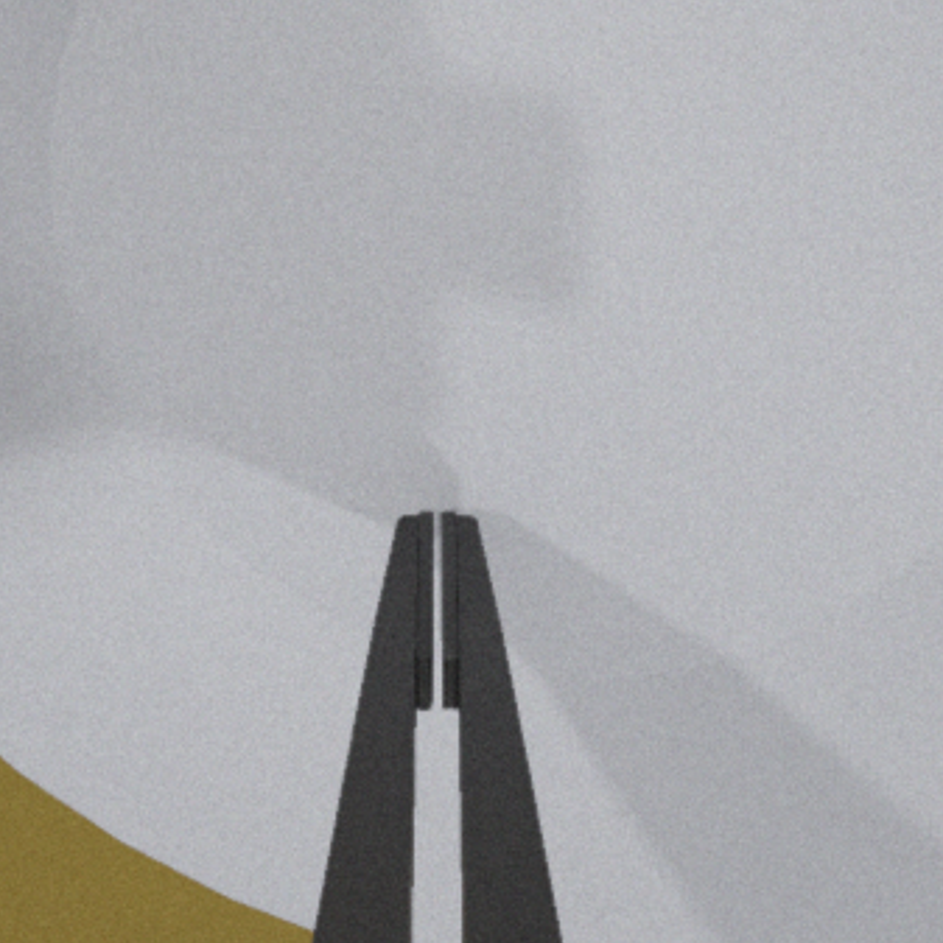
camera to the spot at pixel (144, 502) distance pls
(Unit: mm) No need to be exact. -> The distance between the lens and the spot at pixel (144, 502) is 132 millimeters.
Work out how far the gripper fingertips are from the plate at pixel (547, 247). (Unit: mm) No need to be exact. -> The gap from the gripper tips to the plate is around 37 millimeters.
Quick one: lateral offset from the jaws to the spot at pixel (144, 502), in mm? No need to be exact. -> Measured sideways from the fingers, the position of the spot at pixel (144, 502) is 37 millimeters to the left.
